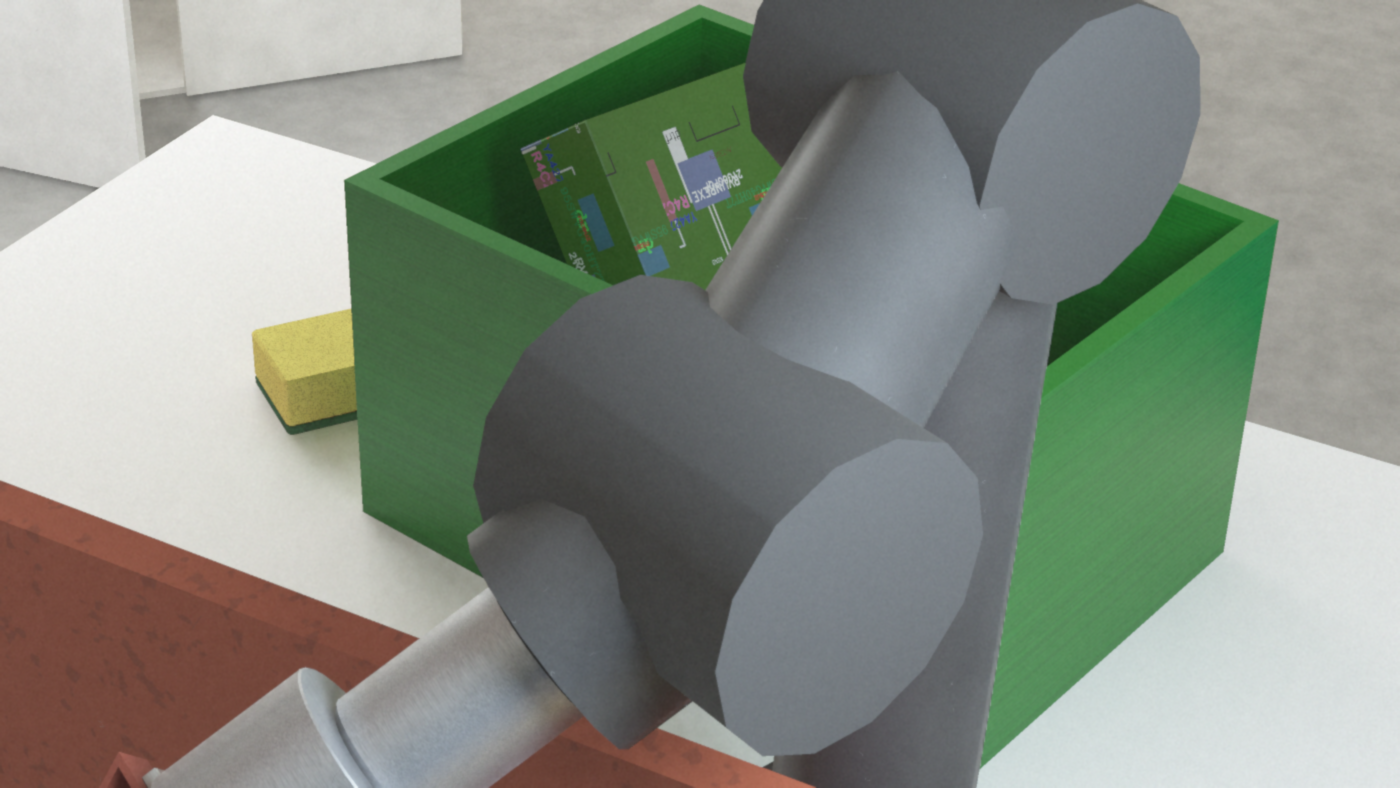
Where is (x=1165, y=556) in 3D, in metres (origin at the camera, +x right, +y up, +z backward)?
(0.257, -0.090, -1.445)

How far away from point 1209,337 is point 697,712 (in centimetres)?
33.4

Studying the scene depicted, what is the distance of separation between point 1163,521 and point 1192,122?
53.9 cm

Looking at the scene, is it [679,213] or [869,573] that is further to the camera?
[679,213]

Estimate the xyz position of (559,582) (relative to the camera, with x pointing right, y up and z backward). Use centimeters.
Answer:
(-4.2, -5.7, -78.5)

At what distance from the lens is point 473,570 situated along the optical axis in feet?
4.85

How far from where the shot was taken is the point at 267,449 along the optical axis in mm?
1577

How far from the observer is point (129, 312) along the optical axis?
5.591 ft

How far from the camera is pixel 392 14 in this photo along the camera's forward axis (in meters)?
3.46

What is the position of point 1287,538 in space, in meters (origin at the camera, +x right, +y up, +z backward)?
(0.342, -0.084, -1.527)

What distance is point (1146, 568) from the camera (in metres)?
1.43

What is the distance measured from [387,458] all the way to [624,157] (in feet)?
0.75

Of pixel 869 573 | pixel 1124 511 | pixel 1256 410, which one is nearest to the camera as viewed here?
pixel 869 573

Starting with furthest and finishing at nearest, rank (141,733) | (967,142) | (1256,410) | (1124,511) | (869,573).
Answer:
1. (1256,410)
2. (1124,511)
3. (141,733)
4. (967,142)
5. (869,573)

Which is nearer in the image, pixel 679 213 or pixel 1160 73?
pixel 1160 73

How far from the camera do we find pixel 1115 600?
141.1 centimetres

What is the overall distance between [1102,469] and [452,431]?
357 millimetres

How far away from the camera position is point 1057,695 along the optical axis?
1397 mm

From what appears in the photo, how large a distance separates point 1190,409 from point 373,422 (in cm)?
45.4

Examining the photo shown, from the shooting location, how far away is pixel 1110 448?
1.33 meters

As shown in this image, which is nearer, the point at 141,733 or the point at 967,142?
the point at 967,142

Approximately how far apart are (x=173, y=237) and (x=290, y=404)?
26.3 centimetres

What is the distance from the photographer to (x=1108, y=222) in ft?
2.98
